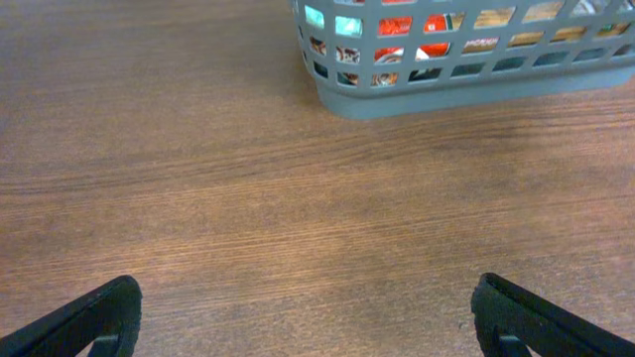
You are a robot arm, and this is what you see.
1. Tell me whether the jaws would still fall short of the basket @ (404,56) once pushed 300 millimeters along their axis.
no
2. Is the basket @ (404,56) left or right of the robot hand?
right
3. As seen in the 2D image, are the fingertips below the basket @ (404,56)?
yes
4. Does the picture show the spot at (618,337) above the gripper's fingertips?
no
